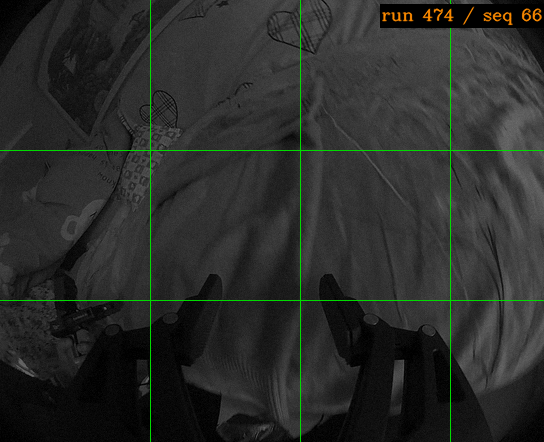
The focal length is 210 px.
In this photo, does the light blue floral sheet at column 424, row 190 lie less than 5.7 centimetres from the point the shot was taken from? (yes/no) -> no
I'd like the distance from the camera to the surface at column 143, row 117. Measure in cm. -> 67.8
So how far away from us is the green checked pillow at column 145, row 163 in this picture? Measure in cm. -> 69.3
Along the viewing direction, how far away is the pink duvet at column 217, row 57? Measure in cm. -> 47.8
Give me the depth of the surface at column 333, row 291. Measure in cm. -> 9.5
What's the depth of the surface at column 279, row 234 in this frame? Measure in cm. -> 18.8
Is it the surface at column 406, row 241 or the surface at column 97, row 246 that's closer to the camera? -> surface at column 406, row 241
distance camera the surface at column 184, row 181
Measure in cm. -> 41.8
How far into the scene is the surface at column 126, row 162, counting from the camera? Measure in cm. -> 70.2
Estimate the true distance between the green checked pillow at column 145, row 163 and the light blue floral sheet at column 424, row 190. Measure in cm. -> 86.1
